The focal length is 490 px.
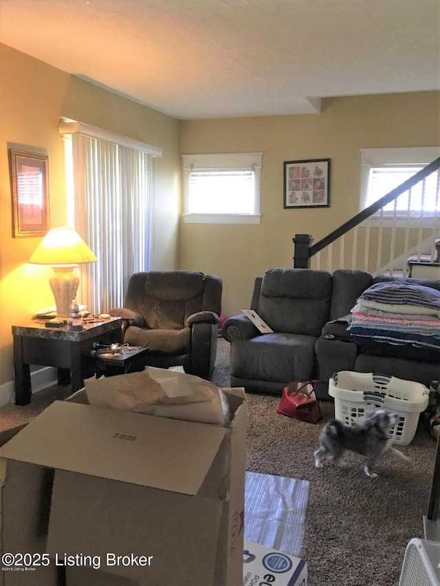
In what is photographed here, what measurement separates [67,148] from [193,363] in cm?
203

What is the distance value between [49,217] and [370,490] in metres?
2.99

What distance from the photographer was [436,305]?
331cm

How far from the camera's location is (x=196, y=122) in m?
5.95

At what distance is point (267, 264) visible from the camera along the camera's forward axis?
591cm

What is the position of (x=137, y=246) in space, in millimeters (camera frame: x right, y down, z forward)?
(-863, -480, 5105)

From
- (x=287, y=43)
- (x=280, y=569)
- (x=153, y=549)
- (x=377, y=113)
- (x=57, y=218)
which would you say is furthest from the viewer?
(x=377, y=113)

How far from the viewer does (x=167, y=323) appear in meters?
4.35

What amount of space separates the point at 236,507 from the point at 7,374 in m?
3.03

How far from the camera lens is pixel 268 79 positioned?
4.15m

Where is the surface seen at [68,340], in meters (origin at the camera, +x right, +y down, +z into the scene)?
(-1.05, 0.33, 3.40)

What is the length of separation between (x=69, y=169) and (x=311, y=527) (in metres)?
3.25

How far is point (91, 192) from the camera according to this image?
4238 millimetres

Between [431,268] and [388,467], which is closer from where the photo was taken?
[388,467]

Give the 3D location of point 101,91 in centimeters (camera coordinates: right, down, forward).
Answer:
(-107, -181, 442)

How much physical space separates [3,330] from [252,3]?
2.67m

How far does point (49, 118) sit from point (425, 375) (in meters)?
3.33

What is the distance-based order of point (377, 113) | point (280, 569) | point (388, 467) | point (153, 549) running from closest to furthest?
point (153, 549), point (280, 569), point (388, 467), point (377, 113)

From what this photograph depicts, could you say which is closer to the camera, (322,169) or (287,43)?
(287,43)

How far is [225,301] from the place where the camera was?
6.13 metres

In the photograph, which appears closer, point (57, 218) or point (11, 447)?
point (11, 447)

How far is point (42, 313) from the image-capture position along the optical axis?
376 cm

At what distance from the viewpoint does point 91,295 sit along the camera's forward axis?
435 centimetres
